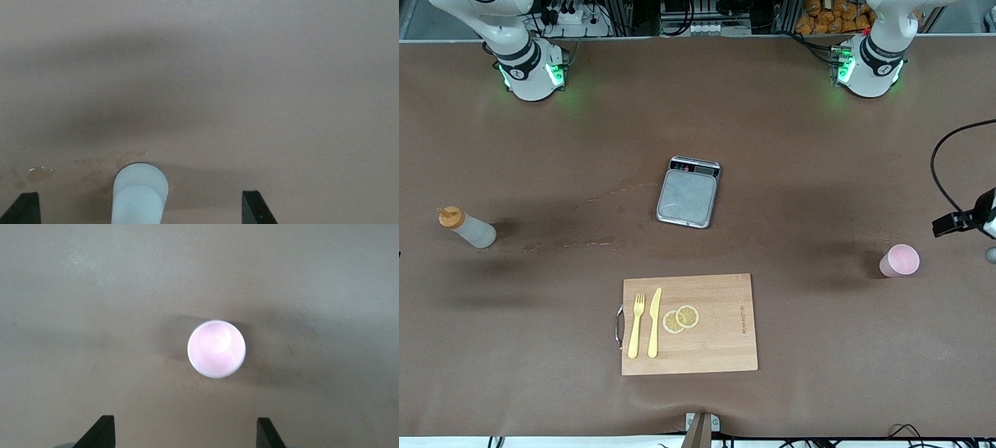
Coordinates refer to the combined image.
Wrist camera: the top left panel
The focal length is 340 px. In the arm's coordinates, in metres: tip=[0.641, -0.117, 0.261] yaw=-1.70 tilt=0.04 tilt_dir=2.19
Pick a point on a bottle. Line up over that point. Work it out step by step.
Bottle: at (137, 221)
Going straight down, the gripper lands at: (161, 87)
Gap right in the picture ≈ -0.020 m
Gap up in the picture ≈ -0.110 m
Picture right, in the arm's axes = (cos(yaw), sin(yaw)) = (cos(-1.70), sin(-1.70)) = (-0.129, -0.992)
Picture up, in the arm's axes = (-sin(yaw), cos(yaw)) = (0.992, -0.129)
Move = gap right × picture right + gap up × picture up = -0.020 × (-0.129, -0.992) + (-0.110) × (0.992, -0.129) = (-0.107, 0.034) m
Target = tip + move = (0.641, -0.117) + (-0.107, 0.034) = (0.534, -0.083) m
Length of the move = √((-0.107)² + 0.034²) = 0.112 m
Lined up to begin with (within 0.02 m)? 0.112 ≥ 0.02, so no
